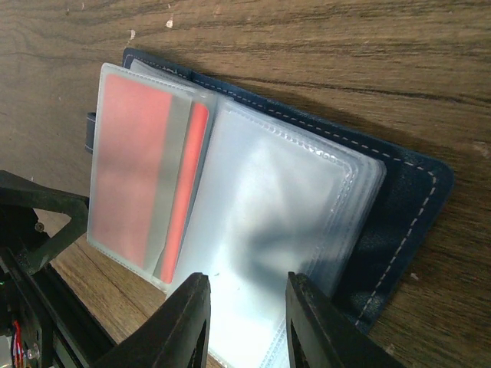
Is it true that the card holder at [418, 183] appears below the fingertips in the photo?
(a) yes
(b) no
(b) no
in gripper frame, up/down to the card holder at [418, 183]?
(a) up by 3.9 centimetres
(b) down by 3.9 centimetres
(a) up by 3.9 centimetres
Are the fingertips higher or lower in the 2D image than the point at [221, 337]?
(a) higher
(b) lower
(a) higher
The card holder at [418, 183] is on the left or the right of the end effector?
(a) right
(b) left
(a) right
